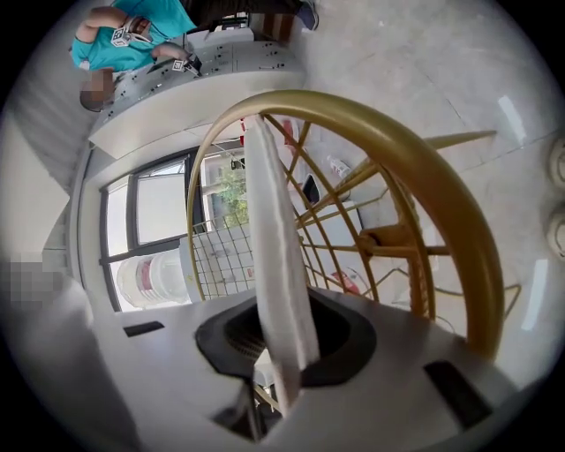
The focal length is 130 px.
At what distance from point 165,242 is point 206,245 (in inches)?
36.38

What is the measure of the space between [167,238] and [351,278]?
1420 mm

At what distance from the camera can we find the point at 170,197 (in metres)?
1.171

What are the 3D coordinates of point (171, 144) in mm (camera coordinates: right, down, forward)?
(-1085, -747, 913)

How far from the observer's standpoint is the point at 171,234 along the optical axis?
109.9 cm

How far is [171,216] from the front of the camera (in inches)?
44.74

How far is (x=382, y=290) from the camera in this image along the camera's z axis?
1.629 ft

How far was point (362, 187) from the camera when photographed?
22.14 inches

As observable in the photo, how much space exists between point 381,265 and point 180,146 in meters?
1.809

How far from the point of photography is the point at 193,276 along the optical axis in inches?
17.15

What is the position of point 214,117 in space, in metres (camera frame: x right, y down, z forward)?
(-0.595, -0.868, 0.844)

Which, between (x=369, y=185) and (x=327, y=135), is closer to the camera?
(x=369, y=185)

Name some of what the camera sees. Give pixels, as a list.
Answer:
- gold ring [458,230]

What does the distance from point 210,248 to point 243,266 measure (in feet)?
0.467

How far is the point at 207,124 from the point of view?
878 mm

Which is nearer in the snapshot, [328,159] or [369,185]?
[369,185]

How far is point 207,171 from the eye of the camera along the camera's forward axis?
4.129 ft

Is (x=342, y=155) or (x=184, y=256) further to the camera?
(x=342, y=155)
